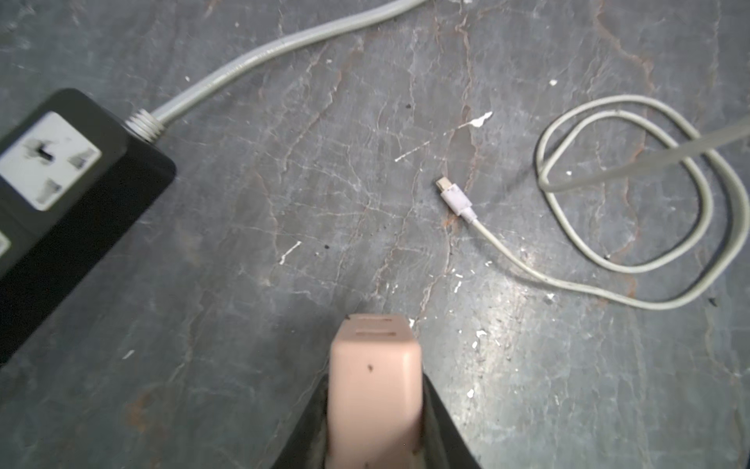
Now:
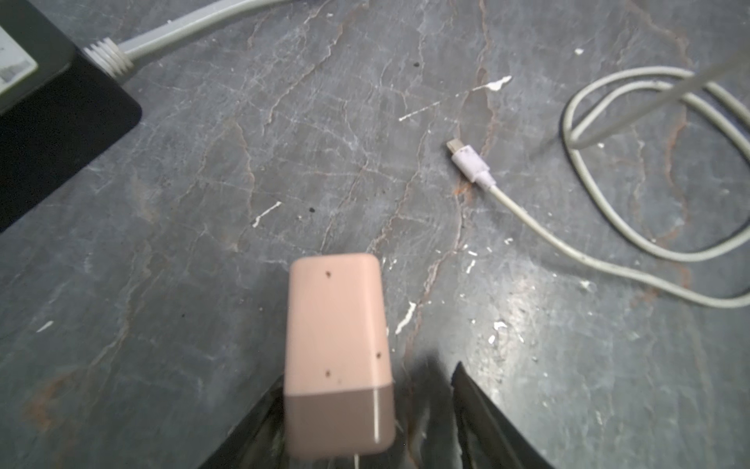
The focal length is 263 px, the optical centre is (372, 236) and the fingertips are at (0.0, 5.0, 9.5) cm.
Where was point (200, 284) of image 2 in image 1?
[244, 314]
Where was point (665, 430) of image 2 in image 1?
[607, 406]
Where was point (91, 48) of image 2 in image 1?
[131, 120]
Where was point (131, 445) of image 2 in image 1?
[207, 438]
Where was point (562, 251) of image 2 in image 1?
[530, 273]
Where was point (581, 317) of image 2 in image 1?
[546, 323]
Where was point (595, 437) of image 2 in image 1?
[553, 414]
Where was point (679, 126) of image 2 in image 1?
[638, 150]
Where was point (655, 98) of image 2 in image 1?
[618, 125]
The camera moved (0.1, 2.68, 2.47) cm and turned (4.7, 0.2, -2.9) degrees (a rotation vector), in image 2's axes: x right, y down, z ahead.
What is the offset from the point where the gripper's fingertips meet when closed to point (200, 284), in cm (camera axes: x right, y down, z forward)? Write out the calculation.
Match in image 1: (244, 314)
Lens distortion: small
With the camera's turn undone = (244, 314) rotated by (-4.7, -0.2, 2.9) degrees = (235, 331)
Parallax in y = 331 − 284 = 47 px
Pixels from centre = 331 − 236 = 95 px
Depth = (focal length × move down − pixels from centre × move ahead) / parallax = (263 × 2.68 − 95 × 2.47) / 47 = (704.84 − 234.65) / 47 = 470.19 / 47 = 10.0 cm
Right of the camera = (x − centre x) × depth / focal length = (200 − 372) × 10.0 / 263 = -6.5 cm
Down from the camera = (y − centre y) × depth / focal length = (284 − 236) × 10.0 / 263 = 1.8 cm
From the fingertips = (right, down, depth) − fingertips = (-6.5, 1.8, 10.0) − (0.0, 5.0, 9.5) = (-6.5, -3.2, 0.5) cm
Between the fingers? no
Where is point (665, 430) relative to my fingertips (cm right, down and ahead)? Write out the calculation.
Match in image 1: (607, 406)
Lens distortion: small
With the camera's turn undone = (607, 406) rotated by (-4.7, -0.2, 2.9) degrees = (610, 450)
Parallax in x = 610 − 665 = -55 px
Pixels from centre = 610 − 372 = 238 px
Depth = (focal length × move right − pixels from centre × move ahead) / parallax = (263 × 0.1 − 238 × 2.47) / (-55) = (26.3 − 587.86) / (-55) = -561.56 / (-55) = 10.2 cm
Right of the camera ≈ 11.4 cm
Down from the camera ≈ 7.1 cm
From the fingertips = (right, down, depth) − fingertips = (11.4, 7.1, 10.2) − (0.0, 5.0, 9.5) = (11.4, 2.1, 0.7) cm
Between the fingers? no
